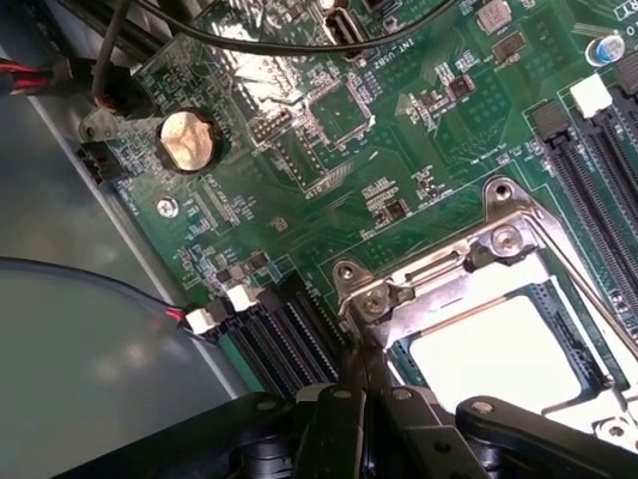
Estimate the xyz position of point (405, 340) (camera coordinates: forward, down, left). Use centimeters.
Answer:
(16.0, 3.4, -2.9)

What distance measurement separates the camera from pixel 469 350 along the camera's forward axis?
149 millimetres

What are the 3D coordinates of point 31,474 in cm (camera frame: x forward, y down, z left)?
(11.6, 5.8, 7.0)

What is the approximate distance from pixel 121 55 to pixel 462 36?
123 millimetres

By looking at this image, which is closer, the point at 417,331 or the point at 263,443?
the point at 263,443

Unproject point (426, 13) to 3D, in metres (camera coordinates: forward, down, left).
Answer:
(0.130, -0.063, -0.030)

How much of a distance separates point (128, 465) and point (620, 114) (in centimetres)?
13.8

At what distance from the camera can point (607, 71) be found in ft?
0.398

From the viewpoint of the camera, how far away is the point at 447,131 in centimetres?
13.9

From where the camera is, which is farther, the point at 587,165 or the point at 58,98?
the point at 58,98

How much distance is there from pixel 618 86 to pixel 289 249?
0.352 ft

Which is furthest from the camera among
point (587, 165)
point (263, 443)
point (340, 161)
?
point (340, 161)

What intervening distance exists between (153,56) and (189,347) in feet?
0.345

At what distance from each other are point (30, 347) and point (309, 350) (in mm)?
87

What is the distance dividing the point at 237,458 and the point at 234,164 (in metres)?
0.097

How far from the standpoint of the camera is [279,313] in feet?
0.553

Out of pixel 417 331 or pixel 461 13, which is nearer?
pixel 461 13

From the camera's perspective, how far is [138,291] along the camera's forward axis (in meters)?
0.166

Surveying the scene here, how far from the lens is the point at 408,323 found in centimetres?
15.2

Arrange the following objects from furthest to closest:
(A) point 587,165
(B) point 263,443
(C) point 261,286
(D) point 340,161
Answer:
1. (C) point 261,286
2. (D) point 340,161
3. (A) point 587,165
4. (B) point 263,443

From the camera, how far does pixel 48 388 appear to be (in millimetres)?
129

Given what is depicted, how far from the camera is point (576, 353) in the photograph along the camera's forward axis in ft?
0.464

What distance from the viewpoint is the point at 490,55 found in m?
0.129
